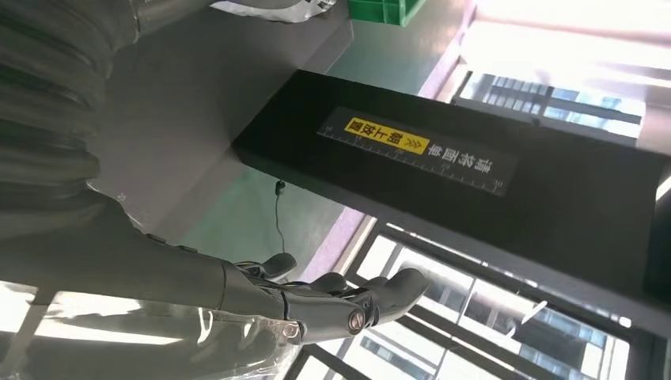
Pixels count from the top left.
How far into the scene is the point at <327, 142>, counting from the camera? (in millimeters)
351 millimeters
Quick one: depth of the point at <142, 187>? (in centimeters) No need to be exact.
30 centimeters
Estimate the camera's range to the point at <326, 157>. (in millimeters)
340 millimeters
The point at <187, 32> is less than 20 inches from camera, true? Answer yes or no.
yes
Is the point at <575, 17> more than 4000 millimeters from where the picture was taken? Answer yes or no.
no
